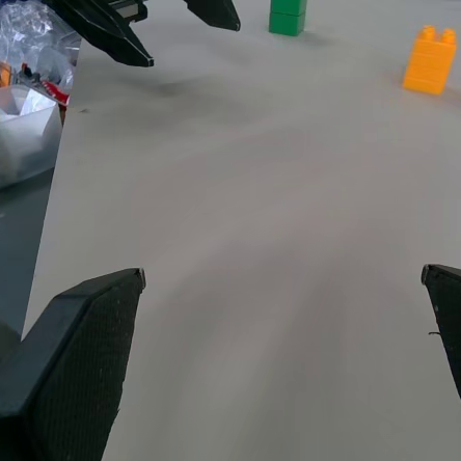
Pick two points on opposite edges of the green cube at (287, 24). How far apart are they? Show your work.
Actual size: about 3.5 cm
Edge pixels: (269, 23), (303, 25)
Size in the image = sqrt((303 - 269)^2 + (25 - 23)^2) = 34 px
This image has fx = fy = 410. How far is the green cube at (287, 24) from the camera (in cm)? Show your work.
Depth = focal length * actual size / size in the image = 410 * 3.5 / 34 = 42.2 cm
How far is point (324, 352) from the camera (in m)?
0.14
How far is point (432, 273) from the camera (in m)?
0.10
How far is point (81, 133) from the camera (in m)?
0.24
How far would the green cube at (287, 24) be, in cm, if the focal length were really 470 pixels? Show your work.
Depth = focal length * actual size / size in the image = 470 * 3.5 / 34 = 48.4 cm
